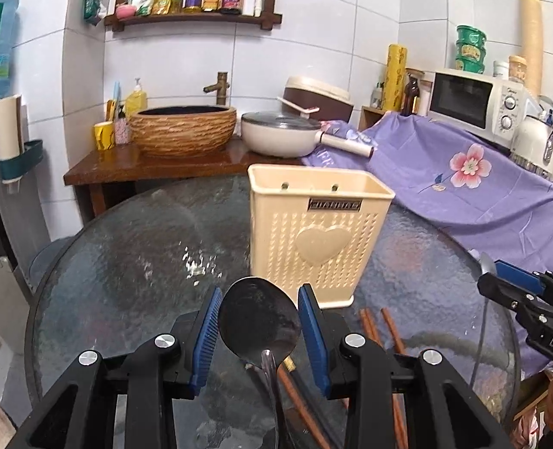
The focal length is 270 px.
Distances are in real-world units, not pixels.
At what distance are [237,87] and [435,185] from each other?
0.913 metres

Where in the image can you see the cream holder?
(318, 235)

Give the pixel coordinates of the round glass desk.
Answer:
(124, 278)

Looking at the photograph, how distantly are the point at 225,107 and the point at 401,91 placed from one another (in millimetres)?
842

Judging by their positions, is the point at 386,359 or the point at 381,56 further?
the point at 381,56

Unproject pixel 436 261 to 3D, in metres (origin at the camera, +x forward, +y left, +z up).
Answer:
(0.425, -0.301, -0.070)

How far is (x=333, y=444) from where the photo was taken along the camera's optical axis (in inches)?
6.50

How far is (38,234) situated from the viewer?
0.657 m

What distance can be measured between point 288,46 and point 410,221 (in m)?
0.975

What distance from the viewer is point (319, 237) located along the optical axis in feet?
0.833

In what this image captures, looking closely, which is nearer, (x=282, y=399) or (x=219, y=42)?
(x=282, y=399)

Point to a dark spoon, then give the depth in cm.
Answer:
(260,323), 13.1 cm

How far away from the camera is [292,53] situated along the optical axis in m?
1.046

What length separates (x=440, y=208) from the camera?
694mm

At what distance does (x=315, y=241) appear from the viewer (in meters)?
0.256

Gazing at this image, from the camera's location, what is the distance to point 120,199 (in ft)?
2.808

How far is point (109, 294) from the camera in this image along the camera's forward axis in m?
0.285

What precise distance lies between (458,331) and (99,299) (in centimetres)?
48.5

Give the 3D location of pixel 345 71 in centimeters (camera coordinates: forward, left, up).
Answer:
(115.4, -36.2, 77.5)

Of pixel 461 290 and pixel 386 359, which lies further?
pixel 461 290
